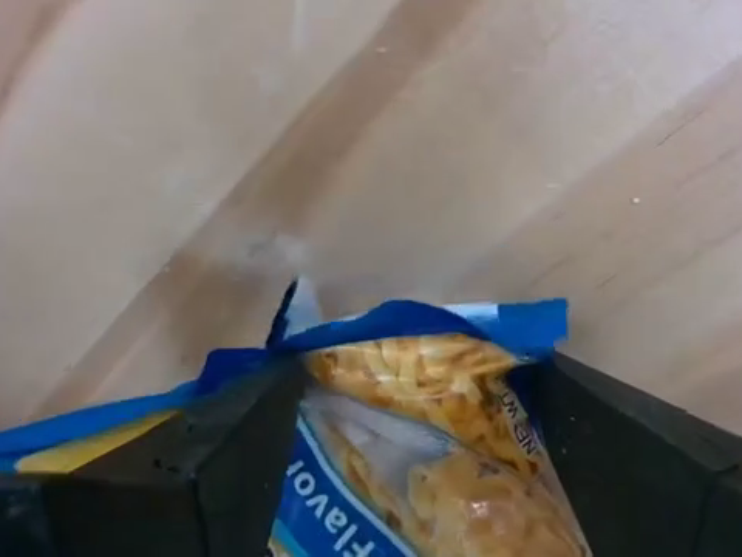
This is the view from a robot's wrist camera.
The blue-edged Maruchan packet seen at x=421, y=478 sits 0.9 inches from the gripper's fingertips.
